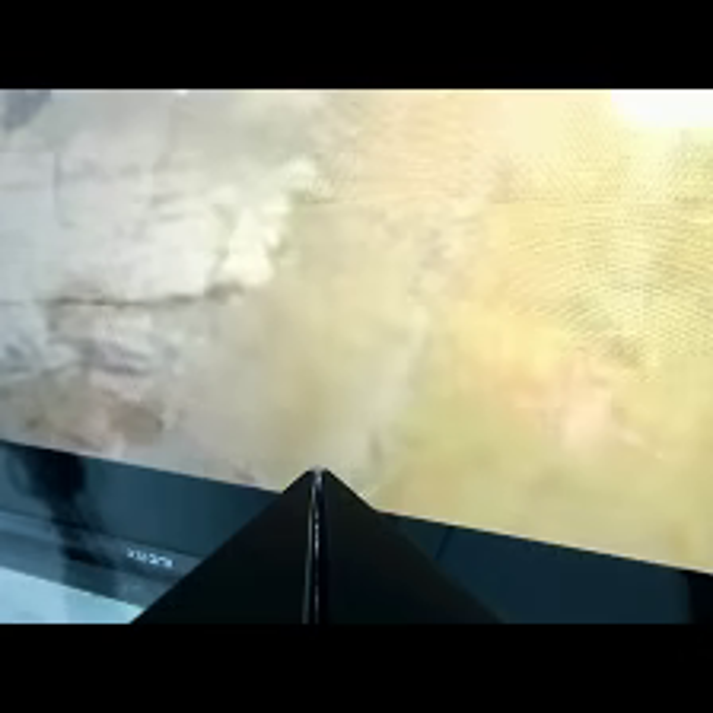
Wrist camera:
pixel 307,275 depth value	34.5 centimetres
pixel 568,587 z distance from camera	31.2 centimetres
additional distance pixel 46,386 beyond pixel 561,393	12.8 centimetres
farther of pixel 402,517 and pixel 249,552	Pixel 402,517
